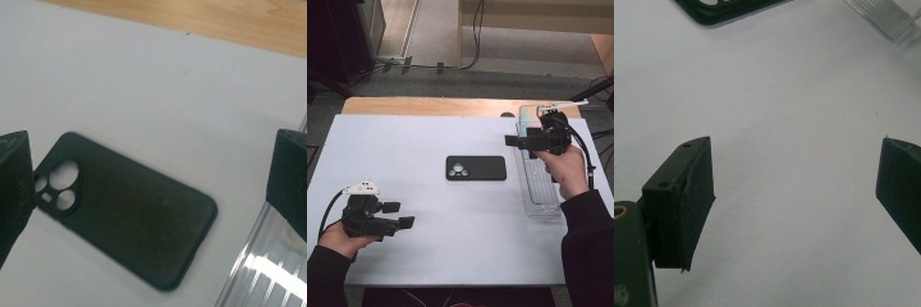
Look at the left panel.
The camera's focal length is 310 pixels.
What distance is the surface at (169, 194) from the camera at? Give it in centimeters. 24.2 centimeters.
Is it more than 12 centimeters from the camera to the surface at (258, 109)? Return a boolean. True
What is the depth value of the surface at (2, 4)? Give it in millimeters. 470 millimeters.
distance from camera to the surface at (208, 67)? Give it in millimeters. 310 millimeters.
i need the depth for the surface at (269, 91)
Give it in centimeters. 28.0 centimeters.
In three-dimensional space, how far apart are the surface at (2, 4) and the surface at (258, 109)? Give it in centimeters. 43.3 centimeters.
